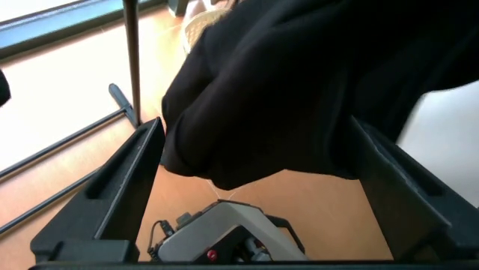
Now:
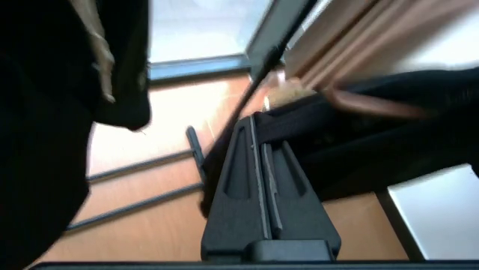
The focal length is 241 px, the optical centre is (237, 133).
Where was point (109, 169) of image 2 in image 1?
[28, 156]
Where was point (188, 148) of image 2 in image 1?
[118, 107]
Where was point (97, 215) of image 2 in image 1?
[32, 208]
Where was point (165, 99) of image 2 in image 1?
[71, 57]
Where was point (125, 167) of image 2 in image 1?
[47, 149]
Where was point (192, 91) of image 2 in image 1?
[102, 40]
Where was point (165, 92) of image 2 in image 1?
[67, 49]
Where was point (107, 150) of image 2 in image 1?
[16, 135]
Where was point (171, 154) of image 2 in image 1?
[98, 120]
